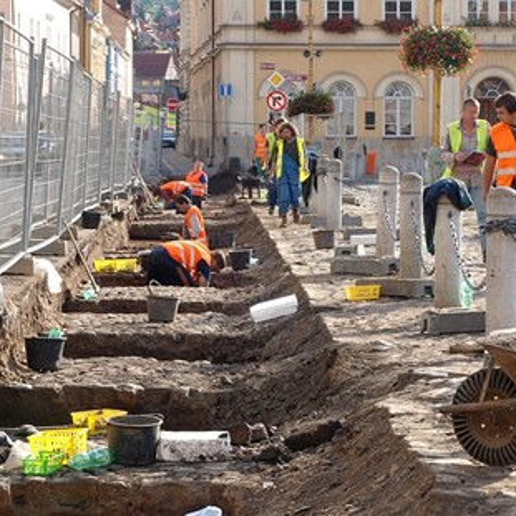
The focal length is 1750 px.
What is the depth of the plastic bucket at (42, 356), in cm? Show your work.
Edges: (25, 342), (65, 342)
Real size ≈ 30.6 cm
Apparent size = 65 − 25 = 40 px
Depth = focal length × real size / apparent size = 1750 × 30.6 / 40 = 1338.8 cm
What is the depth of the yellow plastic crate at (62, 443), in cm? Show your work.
Edges: (28, 444), (88, 440)
Real size ≈ 34.7 cm
Apparent size = √((88 − 28)² + (444 − 440)²) = 60 px
Depth = focal length × real size / apparent size = 1750 × 34.7 / 60 = 1012.1 cm
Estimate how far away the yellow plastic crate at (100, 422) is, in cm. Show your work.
Edges: (70, 418), (127, 413)
Real size ≈ 37.5 cm
Apparent size = √((127 − 70)² + (418 − 413)²) = 57 px
Depth = focal length × real size / apparent size = 1750 × 37.5 / 57 = 1151.3 cm
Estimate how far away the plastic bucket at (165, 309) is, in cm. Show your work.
Edges: (146, 309), (178, 309)
Real size ≈ 29.8 cm
Apparent size = 178 − 146 = 32 px
Depth = focal length × real size / apparent size = 1750 × 29.8 / 32 = 1629.7 cm
